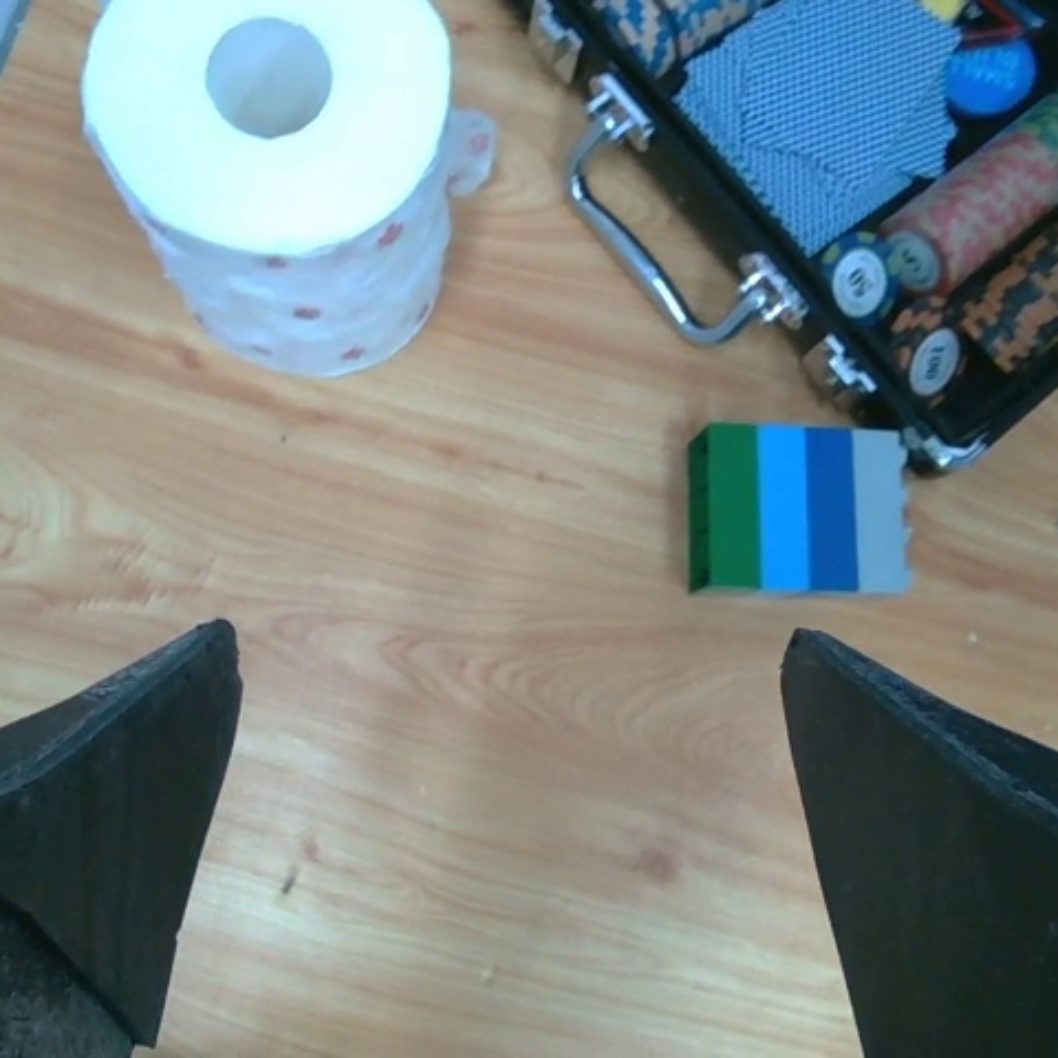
1. checking depth order, the striped block located at 796,486 or the white roll located at 278,133 nearer the camera?
the white roll
2. I'm curious how wide the striped block located at 796,486 is.
around 3.2 inches
